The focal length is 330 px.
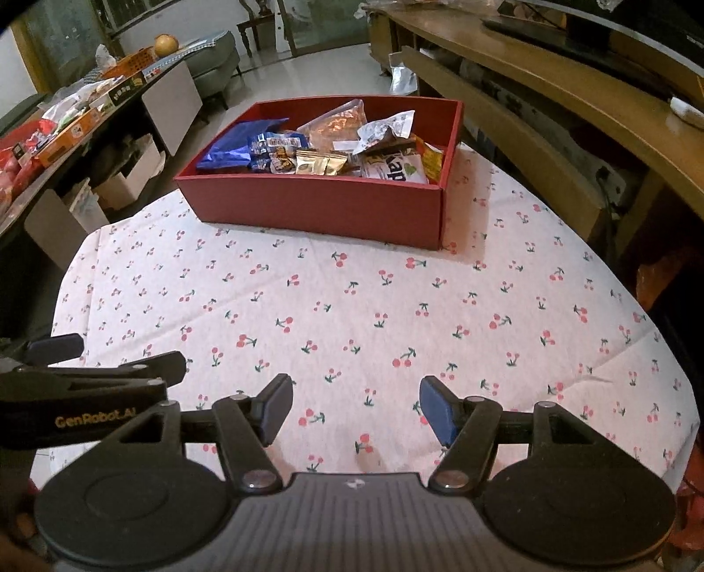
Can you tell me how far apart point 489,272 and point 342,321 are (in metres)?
0.13

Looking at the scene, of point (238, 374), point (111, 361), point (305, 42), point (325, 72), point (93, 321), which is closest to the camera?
point (238, 374)

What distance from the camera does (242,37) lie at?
2.26 metres

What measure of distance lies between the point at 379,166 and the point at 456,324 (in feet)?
0.51

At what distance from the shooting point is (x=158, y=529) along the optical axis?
0.119 feet

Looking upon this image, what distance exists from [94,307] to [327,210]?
31.5 centimetres

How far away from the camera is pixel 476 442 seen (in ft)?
0.23

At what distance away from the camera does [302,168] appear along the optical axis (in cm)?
29.9

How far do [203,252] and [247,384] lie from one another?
0.564ft

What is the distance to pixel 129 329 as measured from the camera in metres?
0.28

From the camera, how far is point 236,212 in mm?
321

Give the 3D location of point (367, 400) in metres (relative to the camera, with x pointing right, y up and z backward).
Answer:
(0.008, -0.064, -0.218)

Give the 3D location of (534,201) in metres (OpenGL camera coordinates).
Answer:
(0.191, 0.112, -0.301)

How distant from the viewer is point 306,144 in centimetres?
32.5

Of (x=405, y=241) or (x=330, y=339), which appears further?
(x=405, y=241)

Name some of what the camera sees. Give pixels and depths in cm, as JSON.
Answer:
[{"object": "white pouch", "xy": [387, 126], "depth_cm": 26.3}, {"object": "cherry-print cloth", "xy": [352, 308], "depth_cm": 26.1}, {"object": "blue foil bag", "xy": [229, 150], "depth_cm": 30.7}, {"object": "red box", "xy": [317, 207], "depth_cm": 28.0}, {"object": "wooden TV bench", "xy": [572, 101], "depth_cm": 21.1}]

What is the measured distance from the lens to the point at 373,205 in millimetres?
258

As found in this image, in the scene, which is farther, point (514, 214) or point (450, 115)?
point (450, 115)
